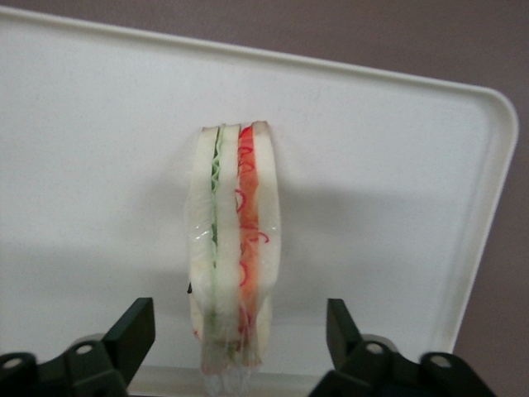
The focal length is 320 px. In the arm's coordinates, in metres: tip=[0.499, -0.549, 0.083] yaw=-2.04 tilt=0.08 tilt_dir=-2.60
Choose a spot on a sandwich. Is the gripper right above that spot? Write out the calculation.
Sandwich: at (233, 247)
Spot straight below the gripper: (242, 305)
Error right in the image ≈ -0.004 m
Error up in the image ≈ 0.029 m
Image right, in the arm's axes = (cos(yaw), sin(yaw)) = (cos(-2.04), sin(-2.04)) = (-0.452, -0.892)
Image up, in the arm's axes = (-sin(yaw), cos(yaw)) = (0.892, -0.452)
Move = error right × image right + error up × image up = -0.004 × (-0.452, -0.892) + 0.029 × (0.892, -0.452) = (0.028, -0.010) m
Goal = tip + move = (0.499, -0.549) + (0.028, -0.010) = (0.527, -0.559) m
Distance to move = √(0.028² + (-0.010)²) = 0.030 m
Lined up (within 0.02 m)? 0.030 ≥ 0.02, so no
